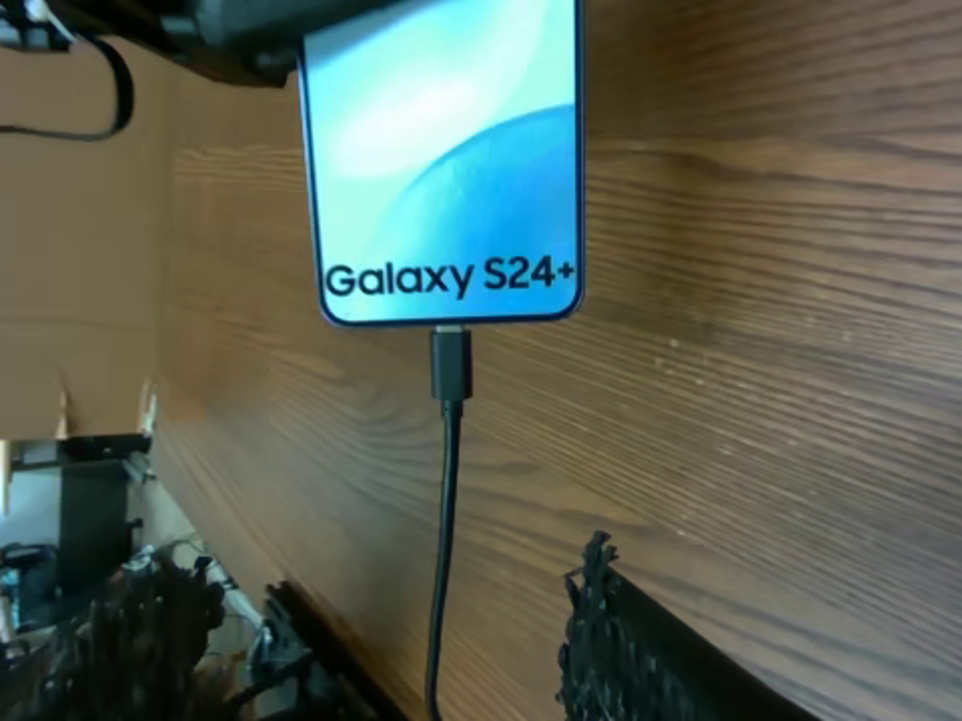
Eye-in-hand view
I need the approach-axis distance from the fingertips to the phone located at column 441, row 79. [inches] 4.4
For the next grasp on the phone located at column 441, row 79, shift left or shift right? right
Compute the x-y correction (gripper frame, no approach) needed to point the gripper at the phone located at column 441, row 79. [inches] 0.5 to the right / 2.6 up
